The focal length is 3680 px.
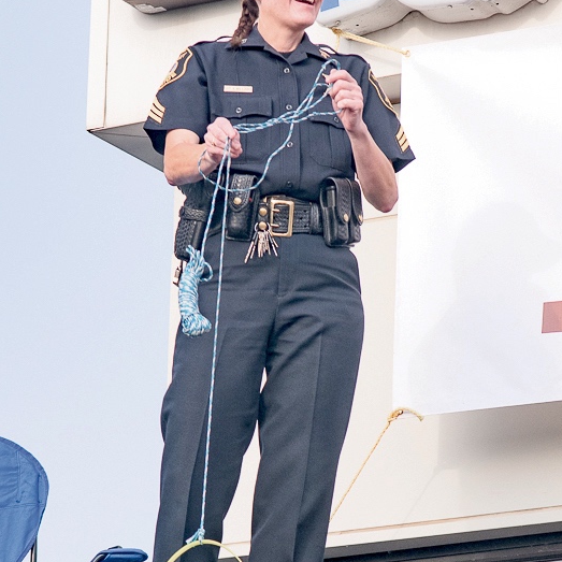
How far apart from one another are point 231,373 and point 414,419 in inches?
124

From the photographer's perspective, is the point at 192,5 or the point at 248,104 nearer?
the point at 248,104

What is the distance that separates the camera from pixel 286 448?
8.10 metres

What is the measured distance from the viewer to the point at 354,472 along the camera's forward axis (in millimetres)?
11251

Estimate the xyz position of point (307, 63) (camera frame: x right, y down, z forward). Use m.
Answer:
(0.06, -0.51, 8.69)

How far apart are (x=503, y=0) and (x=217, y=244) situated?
3.19m

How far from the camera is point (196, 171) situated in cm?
817

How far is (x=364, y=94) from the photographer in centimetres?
879

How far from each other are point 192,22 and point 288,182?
429 cm

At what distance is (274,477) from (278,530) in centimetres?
15

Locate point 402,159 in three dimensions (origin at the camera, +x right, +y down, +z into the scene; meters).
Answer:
(0.29, -0.29, 8.78)

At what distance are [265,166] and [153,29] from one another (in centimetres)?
442

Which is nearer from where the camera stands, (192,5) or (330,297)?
(330,297)

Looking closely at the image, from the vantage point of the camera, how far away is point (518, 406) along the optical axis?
10.8 m

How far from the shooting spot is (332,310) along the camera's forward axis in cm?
824

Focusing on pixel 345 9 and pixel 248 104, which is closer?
pixel 248 104

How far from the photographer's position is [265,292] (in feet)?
26.9

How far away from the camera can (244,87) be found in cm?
858

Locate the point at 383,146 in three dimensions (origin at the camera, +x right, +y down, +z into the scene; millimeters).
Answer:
(241, -318, 8709)

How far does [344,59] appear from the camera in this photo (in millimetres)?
8835

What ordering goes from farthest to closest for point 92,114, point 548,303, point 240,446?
point 92,114, point 548,303, point 240,446

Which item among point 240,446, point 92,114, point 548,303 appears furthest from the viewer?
point 92,114

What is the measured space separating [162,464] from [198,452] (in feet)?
0.39
